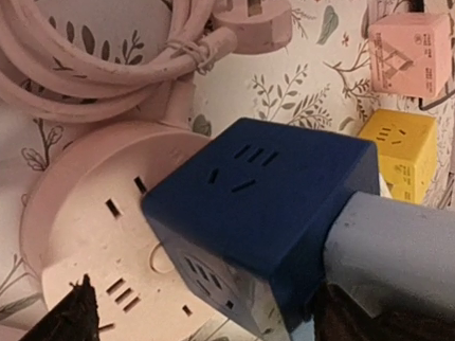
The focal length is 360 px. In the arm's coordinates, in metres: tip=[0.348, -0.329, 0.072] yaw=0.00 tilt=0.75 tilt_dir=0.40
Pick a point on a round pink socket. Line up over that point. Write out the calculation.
Round pink socket: at (82, 232)
Spot straight below the gripper: (135, 250)
Offset right in the picture: about -0.019 m
Offset up in the picture: about 0.013 m
Picture right, in the arm's axes = (cos(yaw), sin(yaw)) = (cos(0.00), sin(0.00)) = (1.000, 0.000)
Picture up, in the arm's axes = (-sin(yaw), cos(yaw)) = (0.000, 1.000)
Move = offset right * picture right + offset up * picture up = -0.019 * (1.000, 0.000) + 0.013 * (0.000, 1.000) = (-0.019, 0.013) m
Target = tip + move = (0.348, -0.329) + (-0.019, 0.013) = (0.329, -0.316) m
Distance to move = sqrt((-0.019)^2 + 0.013^2) = 0.023 m
Lined up to begin with (within 0.02 m)? 0.023 >= 0.02, so no
